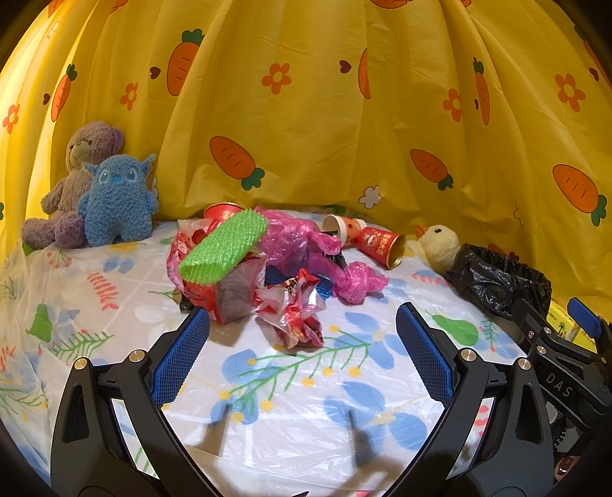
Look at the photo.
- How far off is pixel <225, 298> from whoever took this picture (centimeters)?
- 26.0 cm.
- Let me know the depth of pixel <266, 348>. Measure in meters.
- 0.235 m.
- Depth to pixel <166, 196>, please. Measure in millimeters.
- 455 mm.
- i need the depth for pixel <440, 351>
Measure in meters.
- 0.069 m.
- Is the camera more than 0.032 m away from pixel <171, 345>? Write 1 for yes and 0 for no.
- 1
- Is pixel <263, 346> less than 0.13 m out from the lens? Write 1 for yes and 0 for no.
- 0
